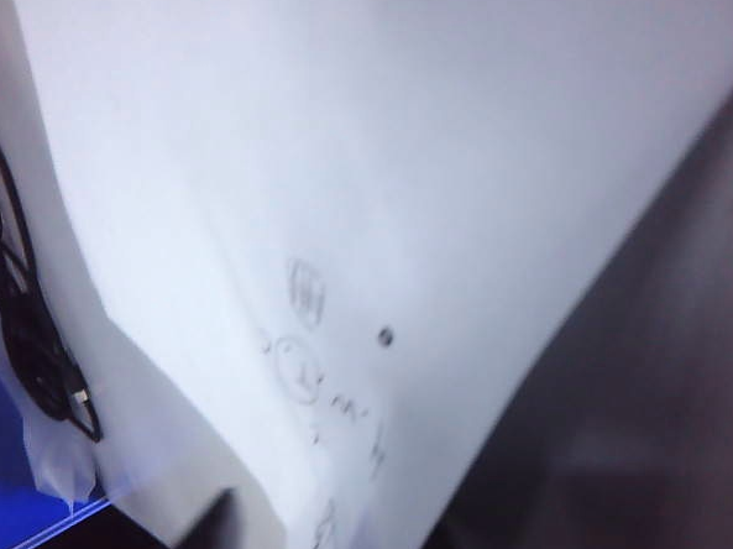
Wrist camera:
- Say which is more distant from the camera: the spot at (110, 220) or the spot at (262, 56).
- the spot at (110, 220)
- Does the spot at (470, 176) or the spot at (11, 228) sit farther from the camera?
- the spot at (11, 228)
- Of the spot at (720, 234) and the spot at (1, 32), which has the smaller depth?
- the spot at (720, 234)
